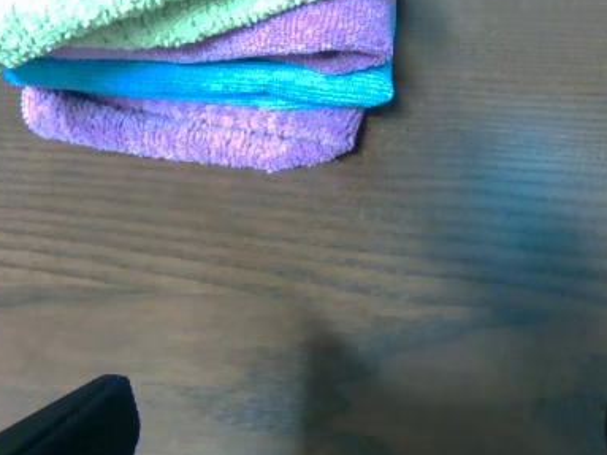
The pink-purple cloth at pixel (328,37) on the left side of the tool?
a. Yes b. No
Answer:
a. Yes
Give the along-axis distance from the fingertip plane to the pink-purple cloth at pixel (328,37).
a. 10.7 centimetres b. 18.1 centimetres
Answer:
a. 10.7 centimetres
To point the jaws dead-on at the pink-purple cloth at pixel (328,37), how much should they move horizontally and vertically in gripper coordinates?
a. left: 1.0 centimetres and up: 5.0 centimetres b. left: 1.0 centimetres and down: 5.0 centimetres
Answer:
a. left: 1.0 centimetres and up: 5.0 centimetres
